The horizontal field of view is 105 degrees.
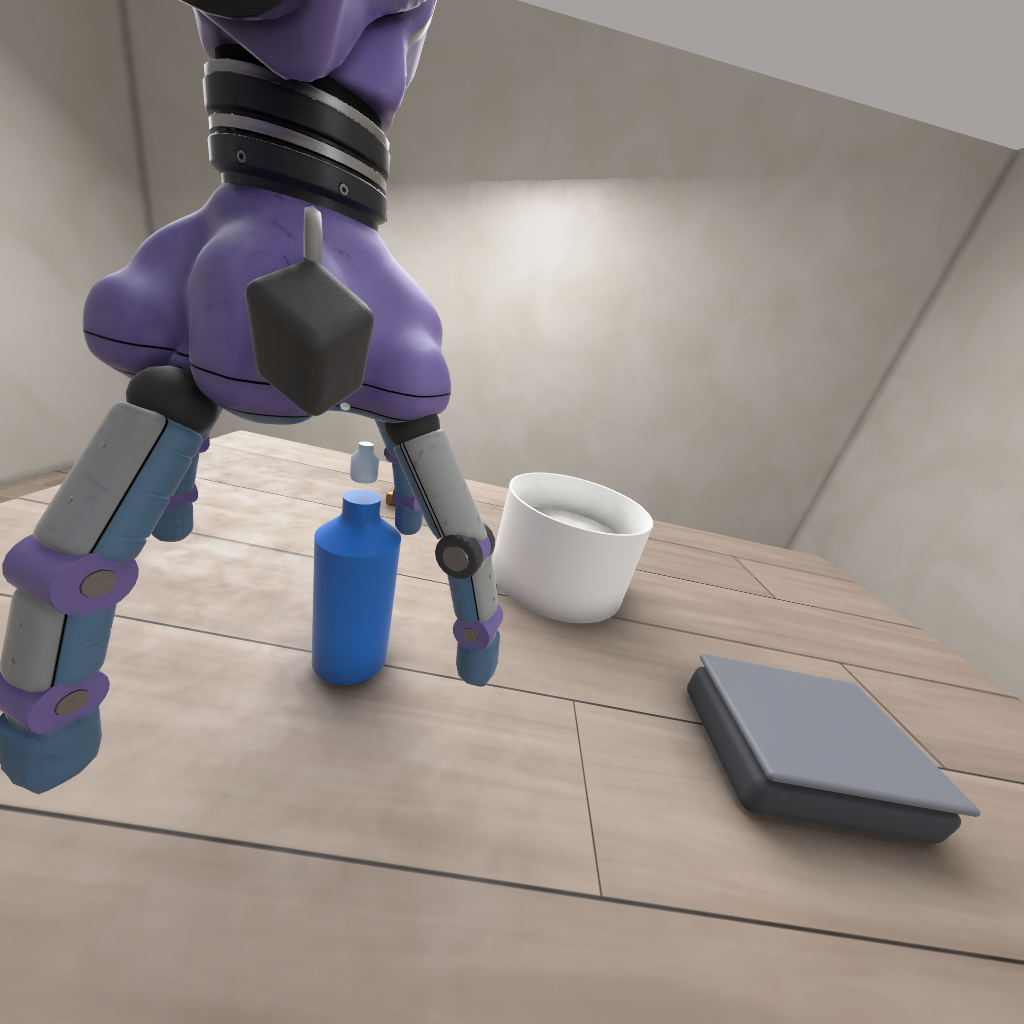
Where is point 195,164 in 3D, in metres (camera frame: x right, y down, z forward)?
(-1.678, -1.842, 2.065)

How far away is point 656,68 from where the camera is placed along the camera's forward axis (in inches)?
73.82

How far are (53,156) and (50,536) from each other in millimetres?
2915

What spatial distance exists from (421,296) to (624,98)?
268.8cm

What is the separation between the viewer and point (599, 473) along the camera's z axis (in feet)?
8.794

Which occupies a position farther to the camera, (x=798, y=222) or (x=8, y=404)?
(x=798, y=222)

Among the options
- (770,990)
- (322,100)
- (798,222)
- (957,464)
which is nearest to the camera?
(322,100)

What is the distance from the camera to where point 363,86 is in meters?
0.127

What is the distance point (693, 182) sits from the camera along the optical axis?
2043mm

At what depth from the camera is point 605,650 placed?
0.463 meters

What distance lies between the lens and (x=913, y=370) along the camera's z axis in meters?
2.238

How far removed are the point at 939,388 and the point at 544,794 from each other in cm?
300.9

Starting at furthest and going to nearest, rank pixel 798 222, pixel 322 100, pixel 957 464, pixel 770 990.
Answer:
1. pixel 798 222
2. pixel 957 464
3. pixel 770 990
4. pixel 322 100

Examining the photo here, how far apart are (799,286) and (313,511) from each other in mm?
2830

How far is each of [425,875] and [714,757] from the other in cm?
27.0

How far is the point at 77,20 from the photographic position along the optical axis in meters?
1.689

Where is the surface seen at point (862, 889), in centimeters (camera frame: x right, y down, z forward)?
(25.7, 27.7, 28.6)

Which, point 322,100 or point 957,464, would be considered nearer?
point 322,100

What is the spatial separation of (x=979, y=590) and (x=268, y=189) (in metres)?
2.742

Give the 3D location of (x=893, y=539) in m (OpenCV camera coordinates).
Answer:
(2.106, 0.152, 2.150)

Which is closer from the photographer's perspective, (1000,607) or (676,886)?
(676,886)

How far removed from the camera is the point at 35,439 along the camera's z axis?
6.109 feet

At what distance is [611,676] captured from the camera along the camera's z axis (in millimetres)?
426
